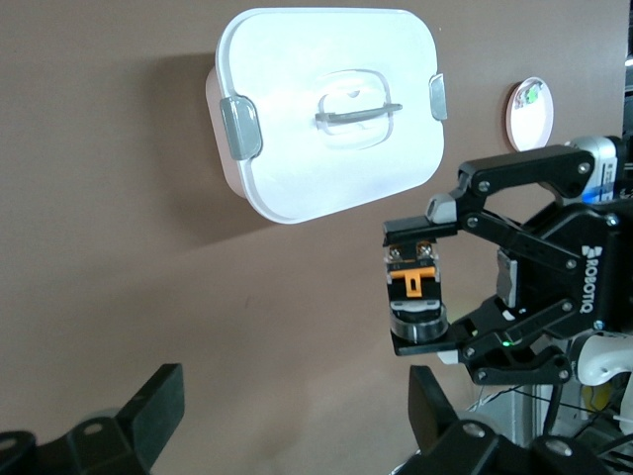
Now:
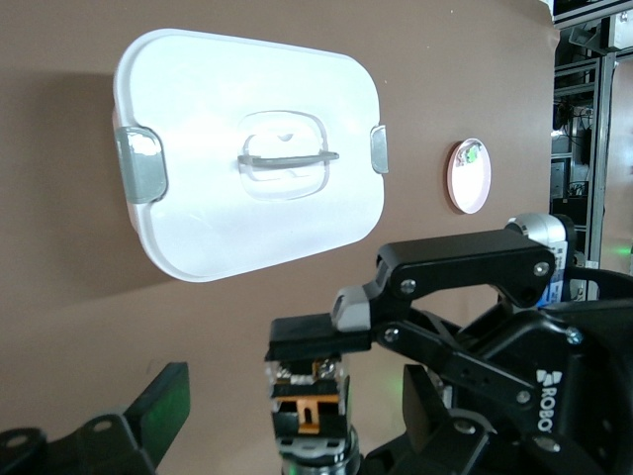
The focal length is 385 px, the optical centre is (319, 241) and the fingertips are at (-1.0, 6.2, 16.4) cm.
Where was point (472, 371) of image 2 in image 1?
[531, 245]
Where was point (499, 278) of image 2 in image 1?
[552, 176]
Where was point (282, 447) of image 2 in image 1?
[395, 307]
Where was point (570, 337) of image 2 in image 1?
[608, 221]
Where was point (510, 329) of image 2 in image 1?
[561, 216]
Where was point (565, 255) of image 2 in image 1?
[615, 170]
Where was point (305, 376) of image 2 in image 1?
[411, 256]
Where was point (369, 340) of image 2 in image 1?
[456, 228]
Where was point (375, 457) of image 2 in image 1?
[459, 324]
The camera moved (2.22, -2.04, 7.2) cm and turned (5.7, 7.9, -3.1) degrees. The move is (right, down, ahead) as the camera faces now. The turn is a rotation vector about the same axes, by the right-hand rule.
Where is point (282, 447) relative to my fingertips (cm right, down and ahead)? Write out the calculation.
In image 1: (395, 307)
Lens distortion: small
Without the rotation = (395, 307) rotated by (-5.7, -7.9, 3.1) degrees = (337, 348)
Shift in y = 348 - 447 = -99 px
Pixels from centre = 348 - 241 = 107 px
Depth = (focal length * move down - pixels from centre * move ahead) / shift = (385 * (-2.04) - 107 * 7.2) / (-99) = (-785.4 - 770.4) / (-99) = -1555.8 / (-99) = 15.7 cm
Right of the camera = (x - centre x) * depth / focal length = (282 - 319) * 15.7 / 385 = -1.5 cm
Down from the camera = (y - centre y) * depth / focal length = (447 - 241) * 15.7 / 385 = 8.4 cm
From the fingertips = (right, down, depth) - fingertips = (-1.5, 8.4, 15.7) - (-1.0, 6.2, 16.4) = (-0.5, 2.2, -0.7) cm
Would closing now pinch that exact spot? no
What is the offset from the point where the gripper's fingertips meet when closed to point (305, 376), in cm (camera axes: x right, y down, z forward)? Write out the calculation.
In image 1: (411, 256)
Lens distortion: small
Without the rotation = (411, 256) rotated by (-5.7, -7.9, 3.1) degrees = (355, 297)
Shift in y = 297 - 376 = -79 px
Pixels from centre = 297 - 241 = 56 px
Depth = (focal length * move down - pixels from centre * move ahead) / shift = (385 * (-2.04) - 56 * 7.2) / (-79) = (-785.4 - 403.2) / (-79) = -1188.6 / (-79) = 15.0 cm
Right of the camera = (x - centre x) * depth / focal length = (305 - 319) * 15.0 / 385 = -0.5 cm
Down from the camera = (y - centre y) * depth / focal length = (376 - 241) * 15.0 / 385 = 5.3 cm
From the fingertips = (right, down, depth) - fingertips = (-0.5, 5.3, 15.0) - (-1.0, 6.2, 16.4) = (0.5, -0.9, -1.4) cm
Would closing now pinch that exact spot? maybe
